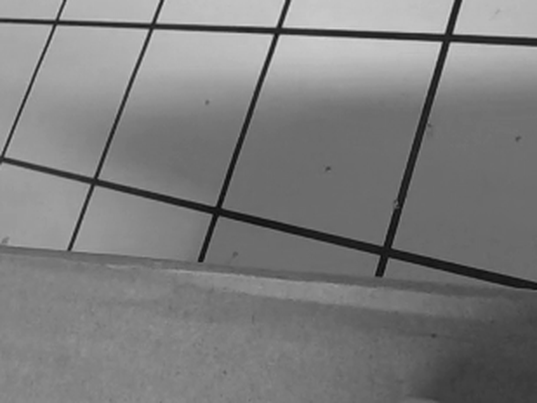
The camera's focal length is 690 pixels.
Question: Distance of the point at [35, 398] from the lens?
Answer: 5.8 inches.

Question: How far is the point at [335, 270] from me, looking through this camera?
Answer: 11.8 inches.

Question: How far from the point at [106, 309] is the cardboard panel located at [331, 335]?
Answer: 2.1 inches.

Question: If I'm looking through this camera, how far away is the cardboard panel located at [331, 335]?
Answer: 4.5 inches.

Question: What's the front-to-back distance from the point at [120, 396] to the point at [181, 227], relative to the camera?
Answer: 9.0 inches.

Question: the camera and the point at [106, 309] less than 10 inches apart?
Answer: Yes.

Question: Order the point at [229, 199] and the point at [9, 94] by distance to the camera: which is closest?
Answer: The point at [229, 199].

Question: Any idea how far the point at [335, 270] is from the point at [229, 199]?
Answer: 3.0 inches.

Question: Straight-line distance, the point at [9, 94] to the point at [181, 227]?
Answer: 8.2 inches.

